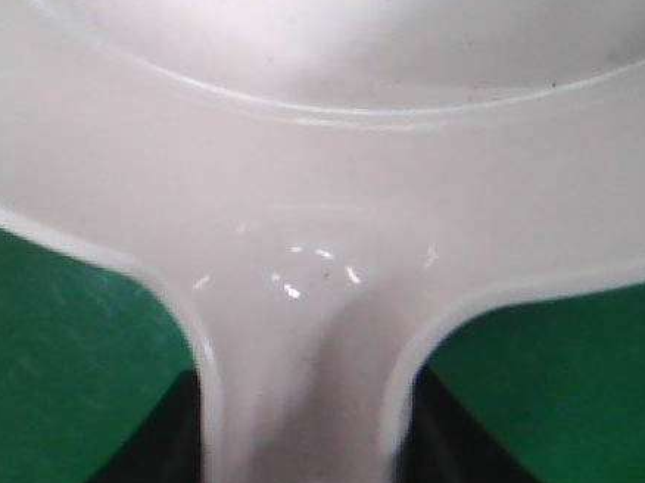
Prompt: Roughly how far is pixel (268, 405) from pixel (435, 455) in the actual scene, in centimeters?
Response: That's roughly 2.5 cm.

Prompt: Length of the straight line joining pixel (544, 330) and pixel (421, 461), in centimeters?
Response: About 10.2 cm, straight-line.

Prompt: What's the camera depth reading for pixel (364, 93), in centimeters?
Response: Somewhere near 13.1 cm.

Prompt: Depth estimate for pixel (52, 196), please. I need it in centimeters.
Response: Its depth is about 10.7 cm.

